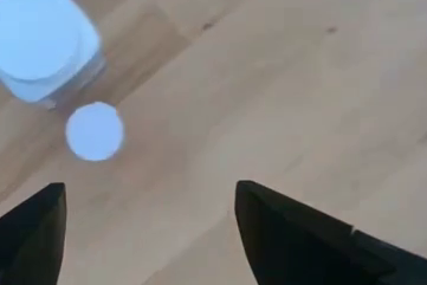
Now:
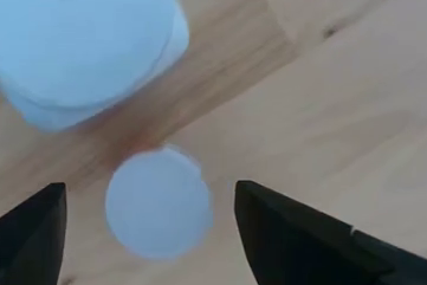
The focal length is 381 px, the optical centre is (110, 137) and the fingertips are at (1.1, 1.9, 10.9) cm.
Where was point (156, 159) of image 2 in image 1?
[92, 107]
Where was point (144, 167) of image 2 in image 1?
[86, 113]
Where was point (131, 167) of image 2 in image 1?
[79, 114]
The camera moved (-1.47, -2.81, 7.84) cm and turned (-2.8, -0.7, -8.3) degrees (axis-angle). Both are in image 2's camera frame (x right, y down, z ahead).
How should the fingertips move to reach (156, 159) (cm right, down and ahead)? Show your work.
In image 1: (92, 107)
Lens distortion: small
Corrected for the turn = (92, 107) rotated by (2.8, 0.7, 8.3) degrees = (102, 86)
Shift in y = 86 - 159 = -73 px
Pixels from centre = 86 - 137 = -51 px
Depth = (focal length * move down - pixels from centre * move ahead) / shift = (381 * (-2.81) - (-51) * 7.84) / (-73) = (-1070.61 - (-399.84)) / (-73) = -670.77 / (-73) = 9.2 cm
Right of the camera = (x - centre x) * depth / focal length = (156 - 110) * 9.2 / 381 = 1.1 cm
Down from the camera = (y - centre y) * depth / focal length = (159 - 137) * 9.2 / 381 = 0.5 cm
From the fingertips = (right, down, depth) - fingertips = (1.1, 0.5, 9.2) - (1.1, 1.9, 10.9) = (0.0, -1.4, -1.7) cm
Is that point where the fingertips would close? no
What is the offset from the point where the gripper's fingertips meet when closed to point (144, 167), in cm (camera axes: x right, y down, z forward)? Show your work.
In image 1: (86, 113)
Lens distortion: small
Corrected for the turn = (86, 113) rotated by (2.8, 0.7, 8.3) degrees = (96, 91)
Shift in y = 91 - 167 = -76 px
Pixels from centre = 91 - 137 = -46 px
Depth = (focal length * move down - pixels from centre * move ahead) / shift = (381 * (-2.81) - (-46) * 7.84) / (-76) = (-1070.61 - (-360.64)) / (-76) = -709.97 / (-76) = 9.3 cm
Right of the camera = (x - centre x) * depth / focal length = (144 - 110) * 9.3 / 381 = 0.8 cm
Down from the camera = (y - centre y) * depth / focal length = (167 - 137) * 9.3 / 381 = 0.7 cm
From the fingertips = (right, down, depth) - fingertips = (0.8, 0.7, 9.3) - (1.1, 1.9, 10.9) = (-0.3, -1.2, -1.6) cm
Is that point where the fingertips would close? maybe
